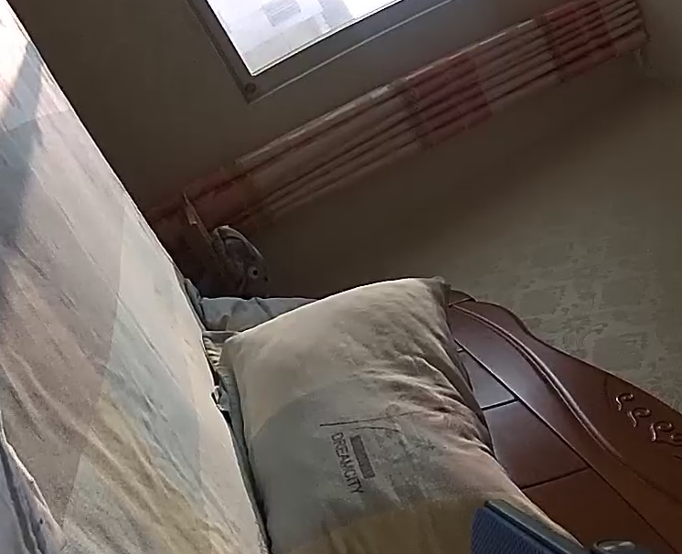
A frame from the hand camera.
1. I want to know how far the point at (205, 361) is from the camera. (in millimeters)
1167 mm
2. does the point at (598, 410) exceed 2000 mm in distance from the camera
no
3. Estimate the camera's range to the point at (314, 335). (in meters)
1.049 m
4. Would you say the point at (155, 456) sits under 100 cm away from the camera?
yes
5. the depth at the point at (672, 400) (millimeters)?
1207 mm
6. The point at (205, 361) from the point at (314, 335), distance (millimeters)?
235 mm
